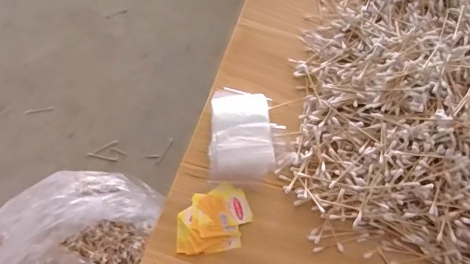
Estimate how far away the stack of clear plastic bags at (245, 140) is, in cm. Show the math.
Opposite edges: (241, 92), (241, 180)
True size ≈ 10.6 cm
Apparent size = 180 − 92 = 88 px
Focal length ≈ 420 px
Depth = focal length × true size ÷ apparent size = 420 × 10.6 ÷ 88 = 50.6 cm
